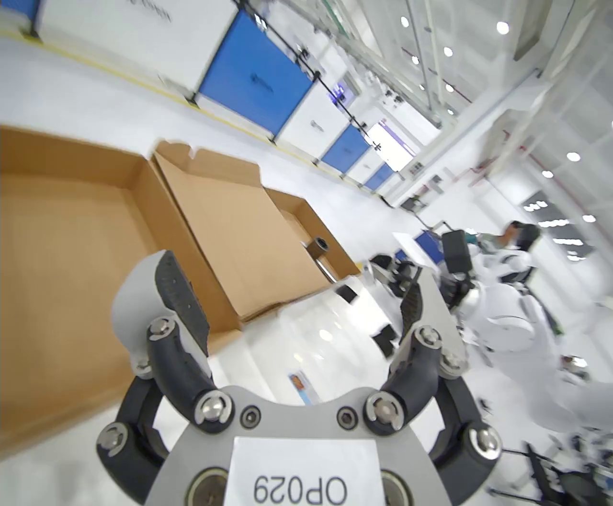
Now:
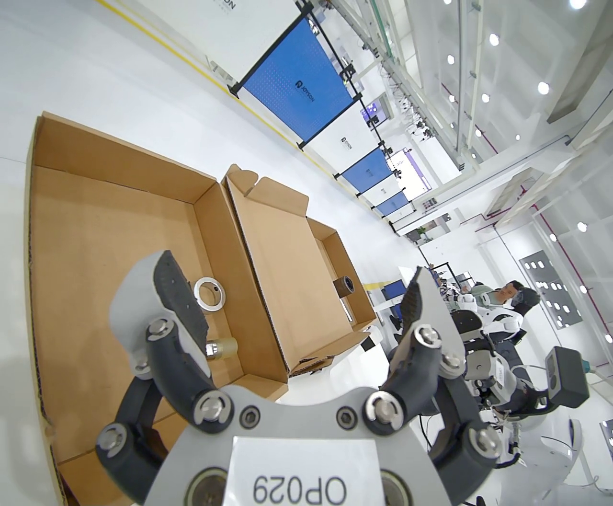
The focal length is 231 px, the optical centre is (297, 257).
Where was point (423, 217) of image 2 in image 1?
[414, 184]
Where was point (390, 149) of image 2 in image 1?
[364, 124]
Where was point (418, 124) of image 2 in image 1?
[387, 93]
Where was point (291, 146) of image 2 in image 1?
[264, 143]
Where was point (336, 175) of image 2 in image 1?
[315, 162]
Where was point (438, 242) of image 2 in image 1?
[434, 206]
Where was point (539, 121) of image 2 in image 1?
[505, 61]
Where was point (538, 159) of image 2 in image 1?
[514, 99]
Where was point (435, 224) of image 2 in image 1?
[427, 188]
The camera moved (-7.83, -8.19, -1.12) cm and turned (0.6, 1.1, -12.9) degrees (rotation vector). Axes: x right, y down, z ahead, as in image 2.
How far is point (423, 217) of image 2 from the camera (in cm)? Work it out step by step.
In image 1: (414, 184)
Lens distortion: small
Without the rotation = (414, 184) rotated by (-0.6, -1.1, 12.9) degrees = (421, 214)
Parallax in y = 214 - 217 = -3 px, too small to triangulate
Depth by eye ≈ 606.2 cm
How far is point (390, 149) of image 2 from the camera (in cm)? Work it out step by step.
In image 1: (364, 124)
Lens distortion: small
Without the rotation = (364, 124) rotated by (-0.6, -1.1, 12.9) degrees = (386, 146)
Parallax in x = 386 - 390 = -4 px, too small to triangulate
Depth by eye ≈ 593.1 cm
